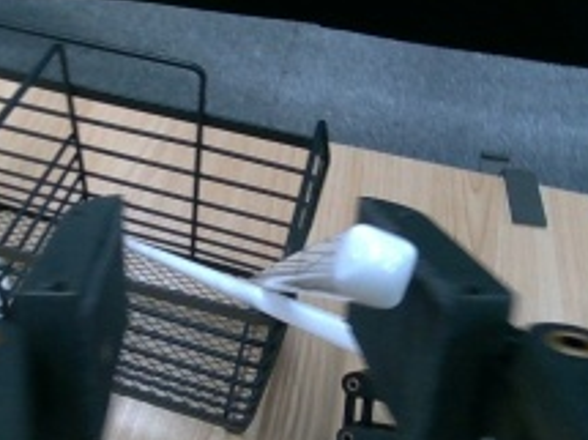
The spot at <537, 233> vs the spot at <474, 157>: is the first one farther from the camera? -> No.
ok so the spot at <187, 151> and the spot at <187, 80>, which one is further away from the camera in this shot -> The spot at <187, 80>.
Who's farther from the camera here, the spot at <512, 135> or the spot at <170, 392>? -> The spot at <512, 135>.
